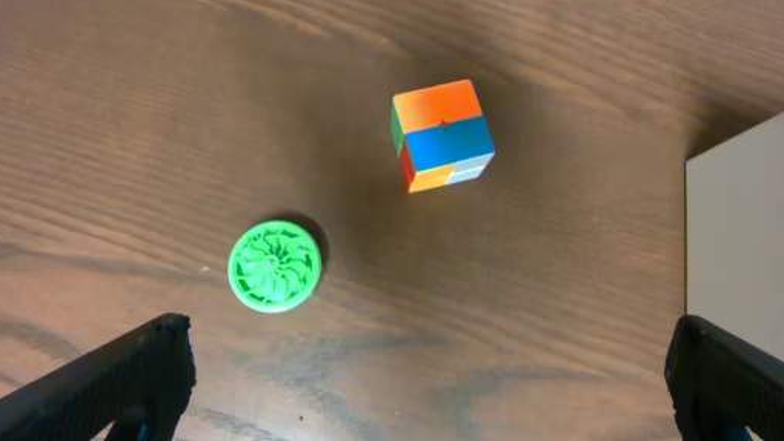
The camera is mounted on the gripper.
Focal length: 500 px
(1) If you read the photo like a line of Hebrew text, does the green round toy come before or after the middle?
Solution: after
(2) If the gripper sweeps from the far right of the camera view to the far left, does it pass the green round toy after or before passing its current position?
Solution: after
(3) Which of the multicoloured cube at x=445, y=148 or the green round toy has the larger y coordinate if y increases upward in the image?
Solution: the multicoloured cube
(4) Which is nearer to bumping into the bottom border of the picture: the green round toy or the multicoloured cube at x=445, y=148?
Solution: the green round toy
